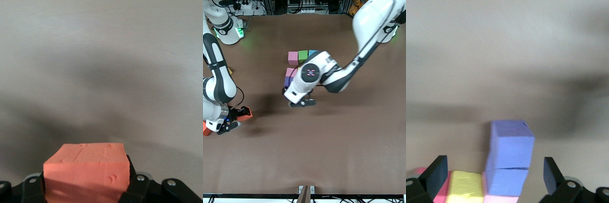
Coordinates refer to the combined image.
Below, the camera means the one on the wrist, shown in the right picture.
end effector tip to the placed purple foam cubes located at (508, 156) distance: 9.6 cm
